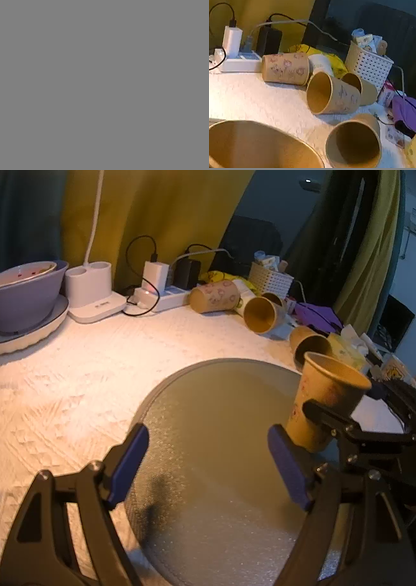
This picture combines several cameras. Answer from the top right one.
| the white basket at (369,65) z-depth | 17.6 inches. |
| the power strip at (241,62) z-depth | 14.5 inches. |
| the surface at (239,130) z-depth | 4.6 inches. |
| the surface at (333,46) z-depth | 21.0 inches. |
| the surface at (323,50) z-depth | 21.5 inches. |
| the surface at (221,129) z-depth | 4.2 inches. |
